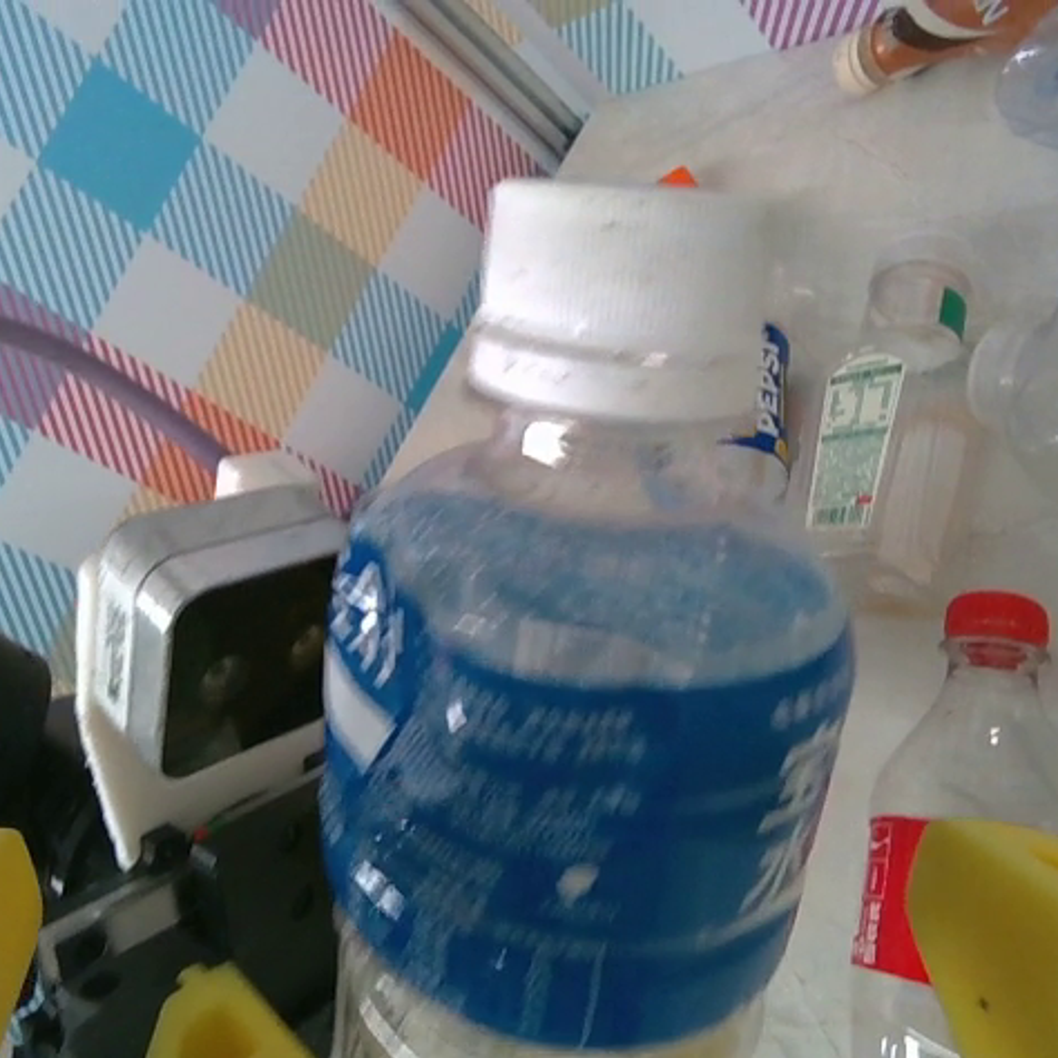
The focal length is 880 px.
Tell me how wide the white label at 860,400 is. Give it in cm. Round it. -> 3
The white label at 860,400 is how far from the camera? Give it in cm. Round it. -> 34
